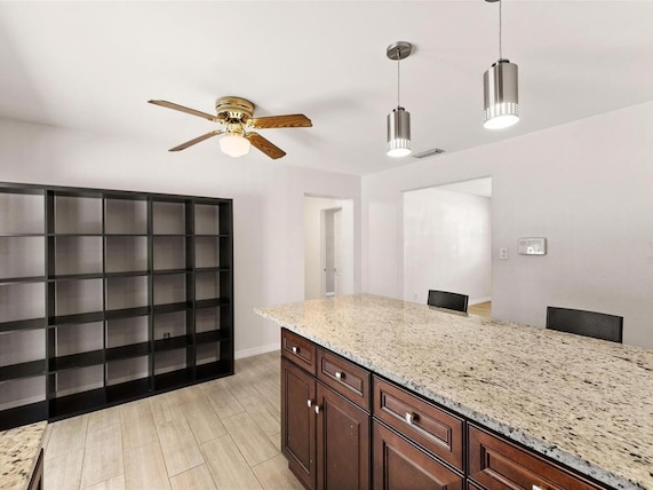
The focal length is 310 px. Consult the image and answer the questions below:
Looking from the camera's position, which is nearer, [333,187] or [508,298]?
[508,298]

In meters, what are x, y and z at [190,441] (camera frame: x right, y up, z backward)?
(-0.99, -1.42, -2.21)

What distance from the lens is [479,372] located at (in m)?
1.08

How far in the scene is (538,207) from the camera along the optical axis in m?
3.02

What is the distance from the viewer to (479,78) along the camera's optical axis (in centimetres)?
202

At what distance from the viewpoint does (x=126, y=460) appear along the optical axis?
2023mm

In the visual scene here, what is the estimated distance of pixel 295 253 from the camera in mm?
4227

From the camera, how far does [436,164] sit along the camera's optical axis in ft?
12.8

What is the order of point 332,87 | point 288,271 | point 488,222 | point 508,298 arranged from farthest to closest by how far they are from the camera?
1. point 488,222
2. point 288,271
3. point 508,298
4. point 332,87

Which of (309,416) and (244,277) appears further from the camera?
(244,277)

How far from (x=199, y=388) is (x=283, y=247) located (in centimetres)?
189

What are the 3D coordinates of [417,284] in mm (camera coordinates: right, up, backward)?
(1640, -709, -5507)

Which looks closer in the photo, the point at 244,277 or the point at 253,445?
the point at 253,445

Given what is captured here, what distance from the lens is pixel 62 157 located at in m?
2.76

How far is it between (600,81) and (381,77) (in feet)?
4.93

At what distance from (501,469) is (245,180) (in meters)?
3.60

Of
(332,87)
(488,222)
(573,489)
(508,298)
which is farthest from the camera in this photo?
(488,222)

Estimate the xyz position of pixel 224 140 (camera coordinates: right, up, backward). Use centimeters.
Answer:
(-71, 73, -214)

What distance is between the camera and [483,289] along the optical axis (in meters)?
7.17

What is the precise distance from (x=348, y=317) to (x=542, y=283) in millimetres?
2271

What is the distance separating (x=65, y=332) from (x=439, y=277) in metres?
5.61

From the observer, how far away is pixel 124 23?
1.48m

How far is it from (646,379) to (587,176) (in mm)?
2328
